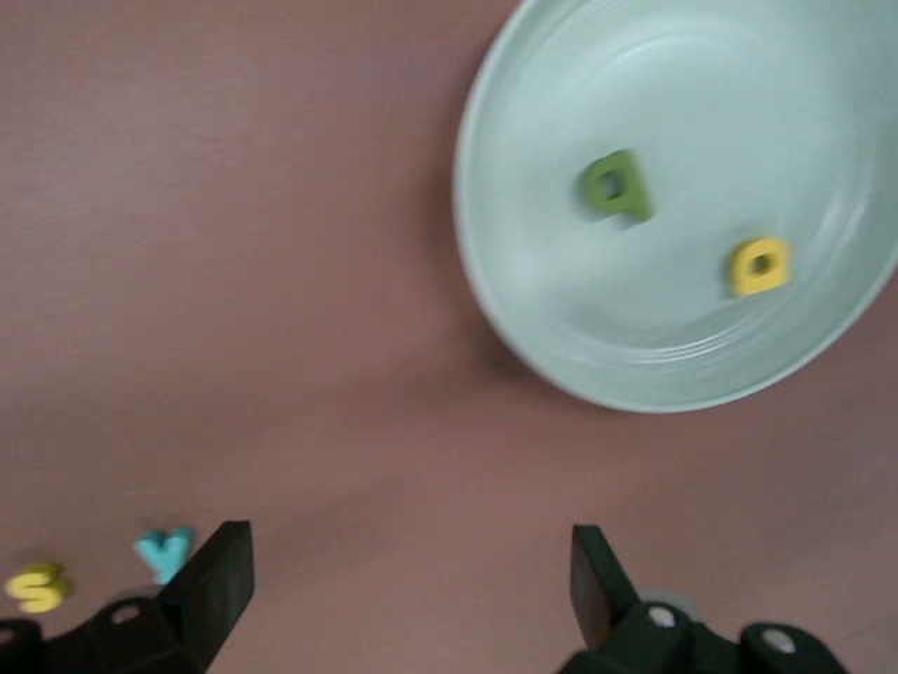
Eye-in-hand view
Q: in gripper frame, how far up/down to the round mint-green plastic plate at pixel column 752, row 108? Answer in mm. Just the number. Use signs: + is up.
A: 150
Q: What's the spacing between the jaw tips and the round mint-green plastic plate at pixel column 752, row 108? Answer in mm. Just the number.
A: 221
